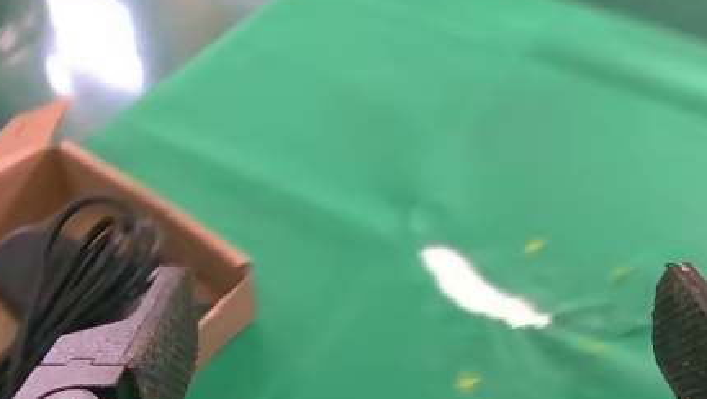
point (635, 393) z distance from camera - 42.1 cm.
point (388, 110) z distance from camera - 60.3 cm.
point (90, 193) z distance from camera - 47.6 cm.
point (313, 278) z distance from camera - 47.5 cm.
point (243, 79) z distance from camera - 63.5 cm.
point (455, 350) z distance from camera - 43.9 cm.
